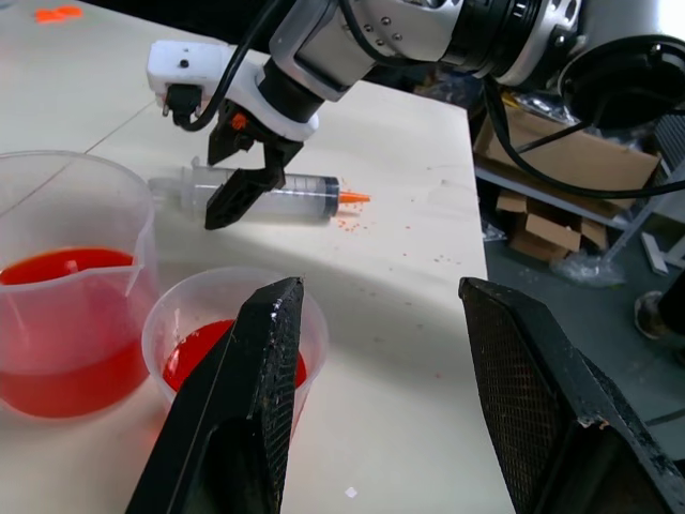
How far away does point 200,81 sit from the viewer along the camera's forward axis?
260mm

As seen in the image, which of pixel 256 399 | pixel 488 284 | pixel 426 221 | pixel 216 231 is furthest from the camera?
pixel 426 221

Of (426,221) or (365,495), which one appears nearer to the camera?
(365,495)

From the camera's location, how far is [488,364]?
0.276ft

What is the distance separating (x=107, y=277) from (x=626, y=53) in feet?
0.88

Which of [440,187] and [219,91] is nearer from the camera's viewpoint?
[219,91]

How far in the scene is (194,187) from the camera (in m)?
0.34

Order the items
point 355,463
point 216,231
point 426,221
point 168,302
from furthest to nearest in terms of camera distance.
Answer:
point 426,221 > point 216,231 > point 355,463 > point 168,302

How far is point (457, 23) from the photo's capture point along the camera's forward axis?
0.734 ft

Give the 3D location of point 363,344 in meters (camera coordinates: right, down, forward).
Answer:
(0.016, 0.060, 0.299)

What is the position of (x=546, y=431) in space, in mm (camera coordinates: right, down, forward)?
(31, 26, 62)

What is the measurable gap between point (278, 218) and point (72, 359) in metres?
0.22

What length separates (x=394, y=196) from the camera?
0.45 metres

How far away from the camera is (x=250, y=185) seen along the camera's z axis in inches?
12.01

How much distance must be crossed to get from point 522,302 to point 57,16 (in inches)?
29.89

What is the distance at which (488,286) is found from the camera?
0.296ft

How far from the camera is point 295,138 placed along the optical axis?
0.29m

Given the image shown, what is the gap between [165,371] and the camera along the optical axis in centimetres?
19.4

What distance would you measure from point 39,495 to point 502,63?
0.32 meters

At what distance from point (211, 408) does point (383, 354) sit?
24.5cm

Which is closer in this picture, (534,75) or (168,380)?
(168,380)

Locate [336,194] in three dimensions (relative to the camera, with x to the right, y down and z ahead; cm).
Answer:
(-0.4, -5.7, 37.1)

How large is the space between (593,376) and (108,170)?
9.16 inches
